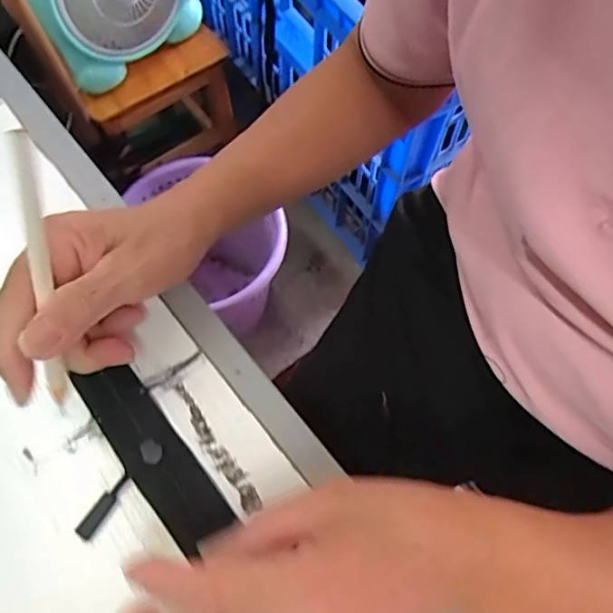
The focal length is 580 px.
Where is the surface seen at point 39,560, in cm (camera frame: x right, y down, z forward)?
(-13.1, 12.4, 28.9)

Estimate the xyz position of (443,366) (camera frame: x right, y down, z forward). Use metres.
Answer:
(0.101, 0.044, 0.432)

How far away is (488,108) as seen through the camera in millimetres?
276

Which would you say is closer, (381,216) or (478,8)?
(478,8)

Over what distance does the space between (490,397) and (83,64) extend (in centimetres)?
67.7

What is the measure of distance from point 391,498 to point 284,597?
61mm

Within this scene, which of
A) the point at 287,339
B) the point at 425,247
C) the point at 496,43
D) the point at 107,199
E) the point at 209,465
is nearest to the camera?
the point at 496,43

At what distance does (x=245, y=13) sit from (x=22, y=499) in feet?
2.826

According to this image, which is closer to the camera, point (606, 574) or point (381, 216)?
point (606, 574)

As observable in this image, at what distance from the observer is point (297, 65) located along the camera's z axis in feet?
3.004

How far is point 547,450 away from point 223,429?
0.229 meters

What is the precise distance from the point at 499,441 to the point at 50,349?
30.3 cm

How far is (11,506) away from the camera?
0.299m

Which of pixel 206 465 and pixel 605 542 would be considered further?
pixel 206 465

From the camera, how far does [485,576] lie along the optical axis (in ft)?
0.826

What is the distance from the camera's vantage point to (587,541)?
266mm

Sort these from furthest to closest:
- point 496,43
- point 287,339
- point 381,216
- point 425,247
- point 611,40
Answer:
1. point 287,339
2. point 381,216
3. point 425,247
4. point 496,43
5. point 611,40

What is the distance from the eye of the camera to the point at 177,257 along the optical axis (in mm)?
309

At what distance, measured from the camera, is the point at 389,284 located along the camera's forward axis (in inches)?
18.95

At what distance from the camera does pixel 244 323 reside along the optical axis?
111.4 cm

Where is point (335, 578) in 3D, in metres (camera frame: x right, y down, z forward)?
(0.011, 0.103, 0.227)

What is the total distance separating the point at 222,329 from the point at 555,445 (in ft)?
0.793

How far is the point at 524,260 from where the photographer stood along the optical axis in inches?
12.49
